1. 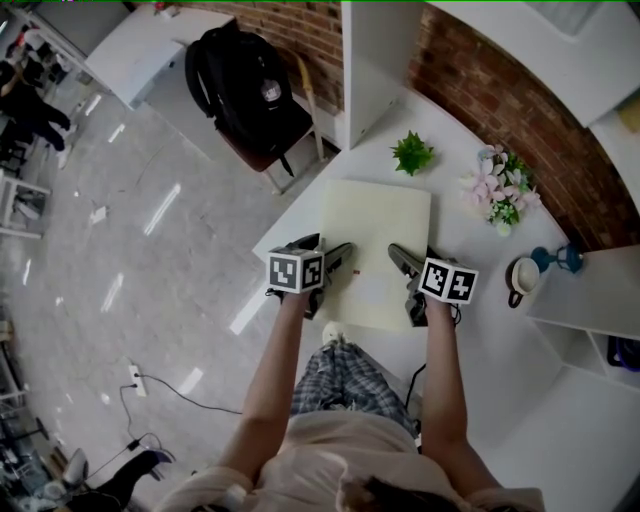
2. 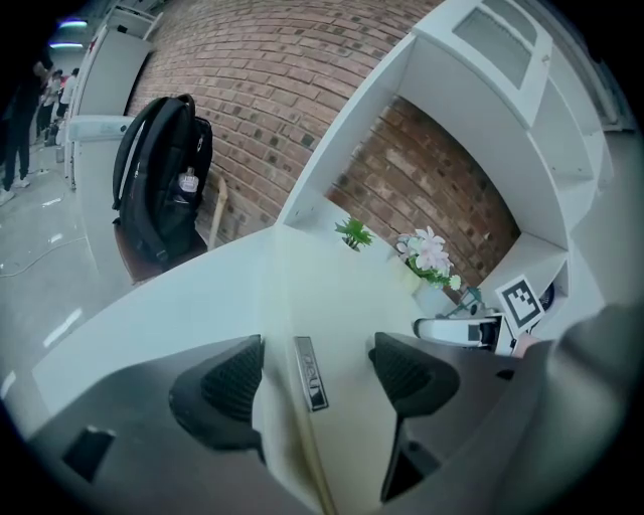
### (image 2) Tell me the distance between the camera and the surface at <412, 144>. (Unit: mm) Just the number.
408

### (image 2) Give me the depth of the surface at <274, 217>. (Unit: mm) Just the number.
625

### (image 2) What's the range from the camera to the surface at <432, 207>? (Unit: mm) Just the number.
477

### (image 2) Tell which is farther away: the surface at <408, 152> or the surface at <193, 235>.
surface at <193, 235>

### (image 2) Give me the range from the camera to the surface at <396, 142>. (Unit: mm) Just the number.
420

